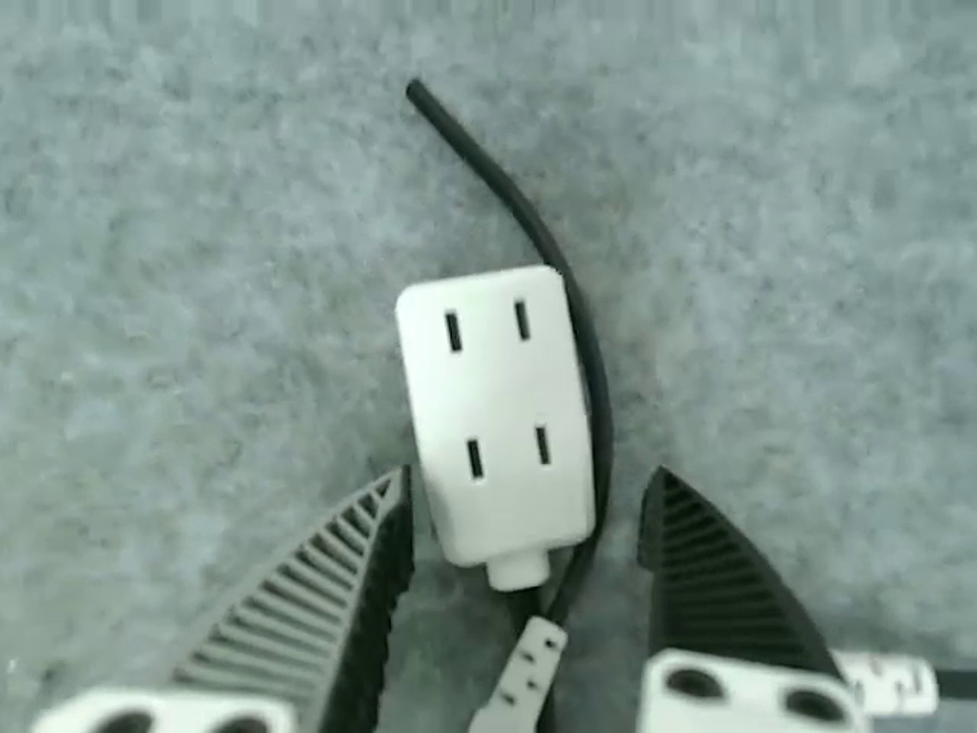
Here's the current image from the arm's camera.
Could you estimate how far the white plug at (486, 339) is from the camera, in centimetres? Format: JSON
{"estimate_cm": 11.7}
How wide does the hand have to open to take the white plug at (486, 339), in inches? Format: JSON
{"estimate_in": 1.2}
